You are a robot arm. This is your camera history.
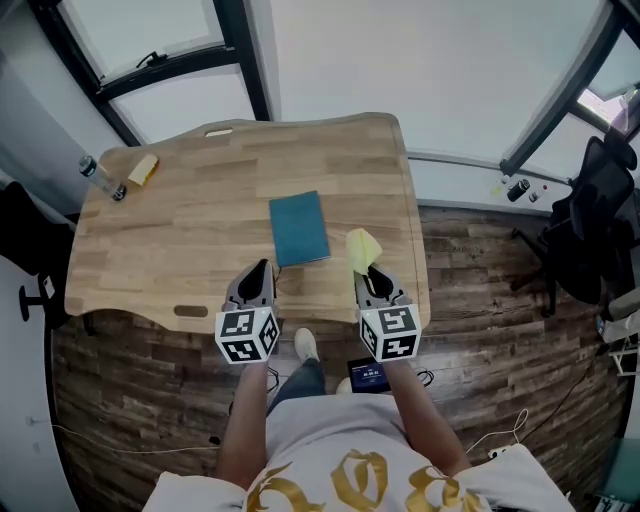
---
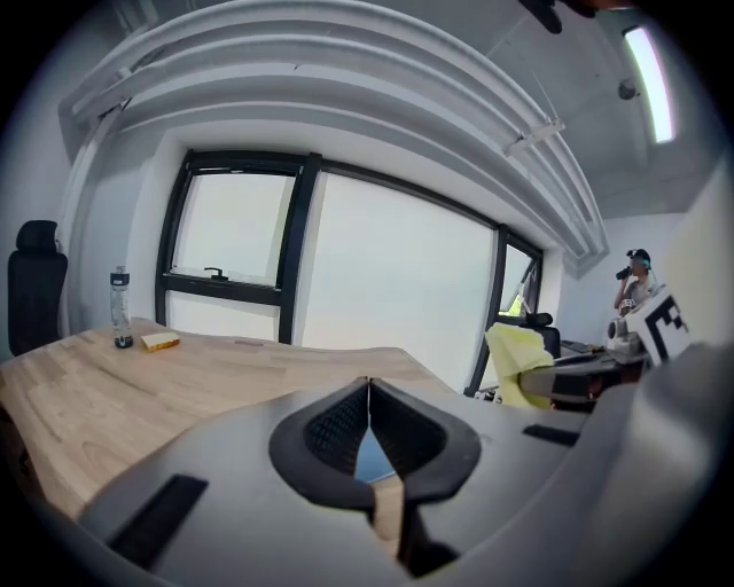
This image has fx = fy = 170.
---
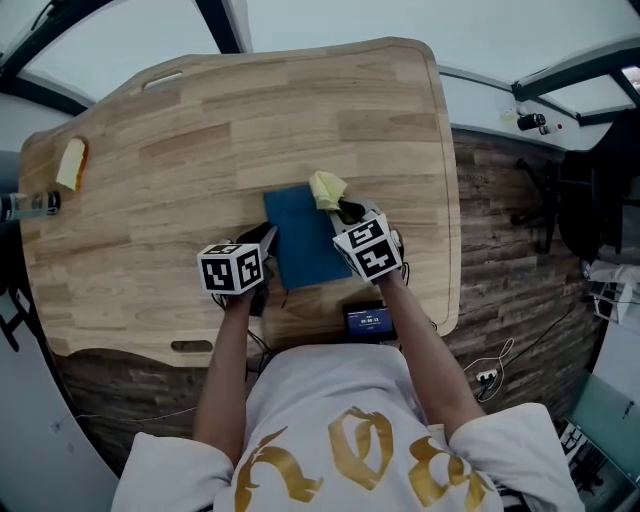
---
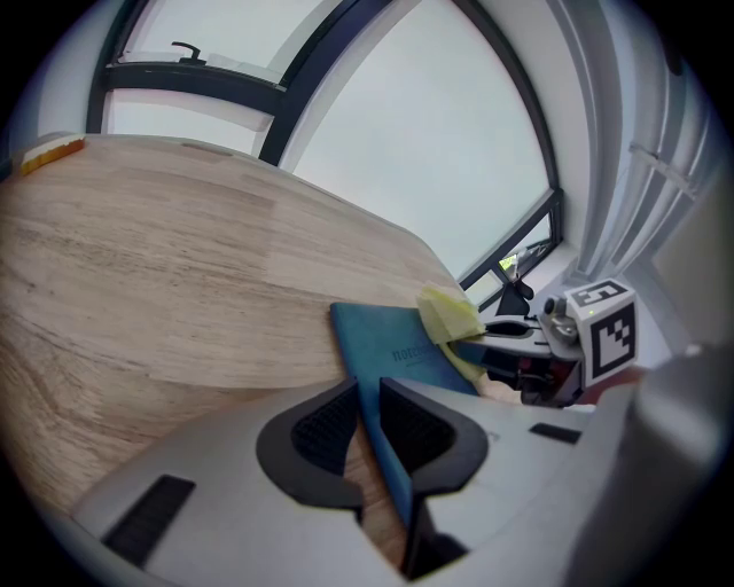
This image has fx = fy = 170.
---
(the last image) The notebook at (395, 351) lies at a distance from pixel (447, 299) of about 7.9 cm.
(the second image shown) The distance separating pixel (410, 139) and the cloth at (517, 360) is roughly 113.1 cm.
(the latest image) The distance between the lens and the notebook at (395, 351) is 14.0 cm.
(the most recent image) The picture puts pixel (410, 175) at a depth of 73.3 cm.
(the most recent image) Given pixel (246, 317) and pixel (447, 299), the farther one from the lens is pixel (447, 299).
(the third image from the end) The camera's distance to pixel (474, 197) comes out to 107.0 cm.
